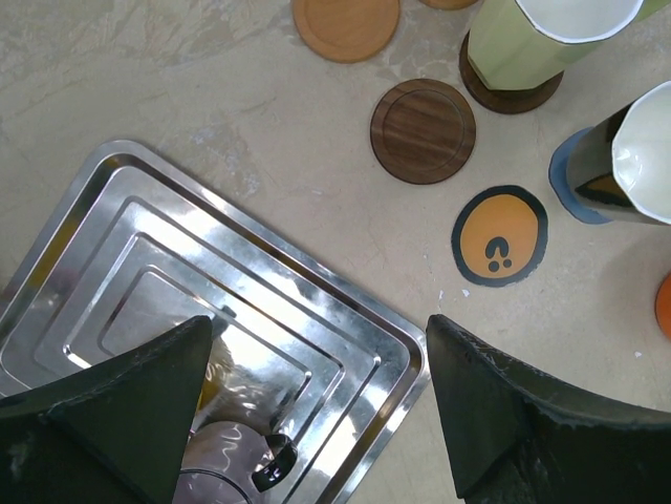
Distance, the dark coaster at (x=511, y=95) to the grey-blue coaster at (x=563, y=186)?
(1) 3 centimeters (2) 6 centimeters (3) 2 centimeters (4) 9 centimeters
(4) 9 centimeters
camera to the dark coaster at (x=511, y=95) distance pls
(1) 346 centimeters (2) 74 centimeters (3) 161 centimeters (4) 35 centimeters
(4) 35 centimeters
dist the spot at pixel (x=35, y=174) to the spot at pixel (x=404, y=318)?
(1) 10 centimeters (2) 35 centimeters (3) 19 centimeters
(2) 35 centimeters
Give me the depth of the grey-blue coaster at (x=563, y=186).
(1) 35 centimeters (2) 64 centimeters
(1) 35 centimeters
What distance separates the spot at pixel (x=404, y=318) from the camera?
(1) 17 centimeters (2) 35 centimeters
(2) 35 centimeters
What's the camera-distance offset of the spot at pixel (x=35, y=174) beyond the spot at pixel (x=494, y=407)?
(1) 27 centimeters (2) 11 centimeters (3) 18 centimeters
(1) 27 centimeters
